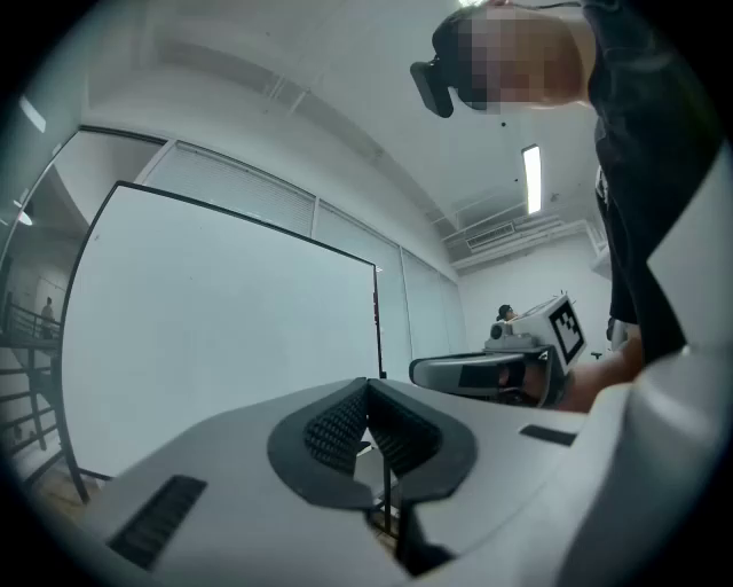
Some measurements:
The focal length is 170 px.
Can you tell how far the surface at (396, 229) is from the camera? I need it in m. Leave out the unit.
2.09
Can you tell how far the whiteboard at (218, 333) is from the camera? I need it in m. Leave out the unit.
0.41
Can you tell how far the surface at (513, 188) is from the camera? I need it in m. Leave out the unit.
2.11
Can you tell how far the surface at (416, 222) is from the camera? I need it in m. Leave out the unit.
2.63
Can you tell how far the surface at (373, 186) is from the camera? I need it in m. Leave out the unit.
1.97
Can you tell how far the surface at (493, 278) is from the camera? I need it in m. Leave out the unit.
3.24
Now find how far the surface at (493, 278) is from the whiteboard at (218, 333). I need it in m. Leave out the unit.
4.27
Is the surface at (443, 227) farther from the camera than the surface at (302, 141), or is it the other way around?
surface at (443, 227)
